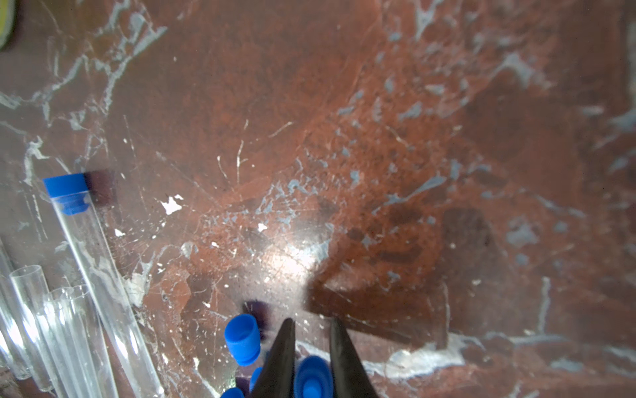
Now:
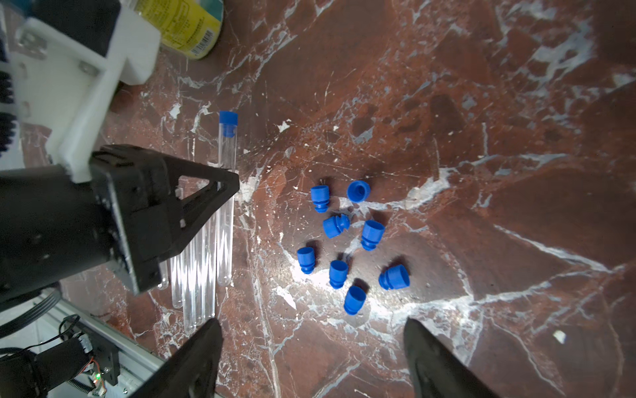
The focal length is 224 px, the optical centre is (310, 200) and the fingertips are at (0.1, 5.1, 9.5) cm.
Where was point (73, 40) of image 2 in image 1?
out of view
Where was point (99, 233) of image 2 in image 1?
out of view
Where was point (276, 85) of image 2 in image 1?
[145, 128]
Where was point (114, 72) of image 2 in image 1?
out of view
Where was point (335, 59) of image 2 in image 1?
[250, 95]
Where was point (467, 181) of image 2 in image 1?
[496, 363]
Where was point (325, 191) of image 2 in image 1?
[251, 338]
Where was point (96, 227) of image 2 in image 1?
out of view
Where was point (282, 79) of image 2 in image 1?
[153, 119]
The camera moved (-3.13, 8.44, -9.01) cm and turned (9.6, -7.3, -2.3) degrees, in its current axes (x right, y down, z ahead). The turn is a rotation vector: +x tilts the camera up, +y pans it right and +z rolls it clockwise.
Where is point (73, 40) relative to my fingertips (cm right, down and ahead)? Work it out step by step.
Same point in image 1: out of view, so can't triangulate
Depth: about 10.3 cm
Right of the camera: about -10.9 cm
Down from the camera: about -6.9 cm
Offset = (right, down, depth) - fingertips = (-10.9, -6.9, 10.3) - (0.1, 5.1, 9.5) = (-11.0, -12.0, 0.8) cm
Between the fingers? no
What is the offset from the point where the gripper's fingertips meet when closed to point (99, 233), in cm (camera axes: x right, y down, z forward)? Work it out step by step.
Same point in image 1: out of view, so can't triangulate
Depth: about 11.8 cm
Right of the camera: about -11.2 cm
Down from the camera: about 1.6 cm
Offset = (right, down, depth) - fingertips = (-11.2, 1.6, 11.8) - (0.1, 5.1, 9.5) = (-11.3, -3.5, 2.3) cm
Between the fingers? no
